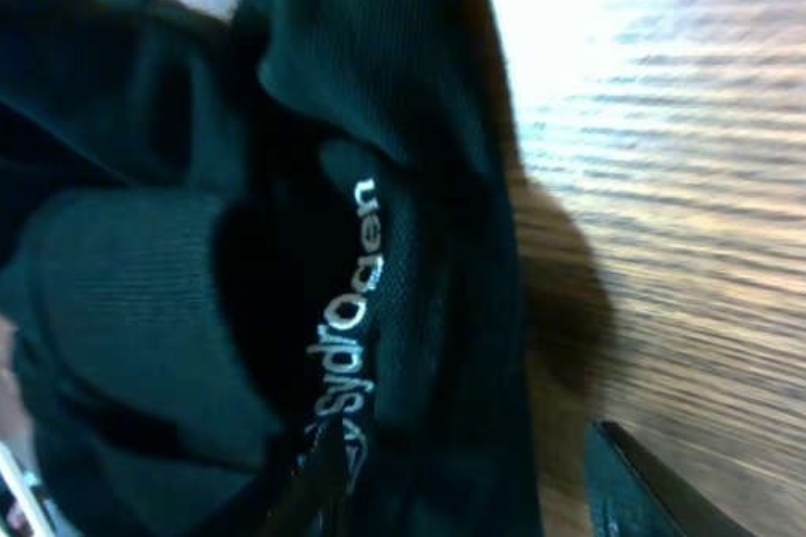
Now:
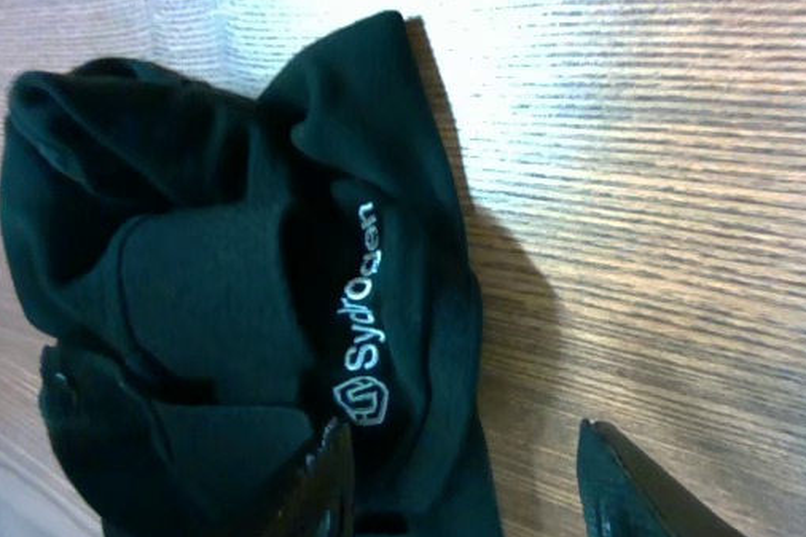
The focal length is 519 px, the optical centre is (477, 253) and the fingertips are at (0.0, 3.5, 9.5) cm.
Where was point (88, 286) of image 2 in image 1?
[2, 287]
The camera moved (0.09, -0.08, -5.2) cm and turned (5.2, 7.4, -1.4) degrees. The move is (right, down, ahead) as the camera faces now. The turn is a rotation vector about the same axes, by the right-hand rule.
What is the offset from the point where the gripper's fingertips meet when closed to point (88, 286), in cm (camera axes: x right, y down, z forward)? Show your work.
Same point in image 1: (2, 287)
Lens distortion: small
Without the rotation = (2, 287) rotated by (-5.2, -7.4, 1.4) degrees = (-146, 329)
Disparity in x = -146 - 88 = -234 px
Pixels from centre = -146 - 477 = -623 px
Depth = (focal length * move right - pixels from centre * move ahead) / disparity = (519 * 0.09 - (-623) * (-5.2)) / (-234) = (46.71 - 3239.6) / (-234) = -3192.89 / (-234) = 13.6 cm
Right of the camera: about -10.4 cm
Down from the camera: about 0.9 cm
Offset = (right, down, depth) - fingertips = (-10.4, 0.9, 13.6) - (0.0, 3.5, 9.5) = (-10.4, -2.6, 4.1) cm
If I closed now, would that point be between the fingertips? no
